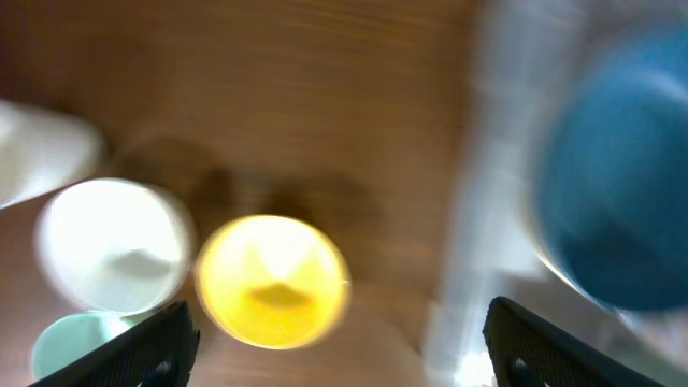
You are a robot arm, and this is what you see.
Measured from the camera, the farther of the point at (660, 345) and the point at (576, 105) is the point at (660, 345).
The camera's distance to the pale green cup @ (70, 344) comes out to thirty-four centimetres.
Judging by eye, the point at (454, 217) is thirty-three centimetres from the camera.
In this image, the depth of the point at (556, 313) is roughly thirty-four centimetres.
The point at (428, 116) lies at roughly thirty-one centimetres from the camera.
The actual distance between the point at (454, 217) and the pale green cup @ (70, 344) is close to thirty-nine centimetres.
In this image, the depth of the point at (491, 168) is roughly thirty-two centimetres.
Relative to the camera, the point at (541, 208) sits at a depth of thirty centimetres.
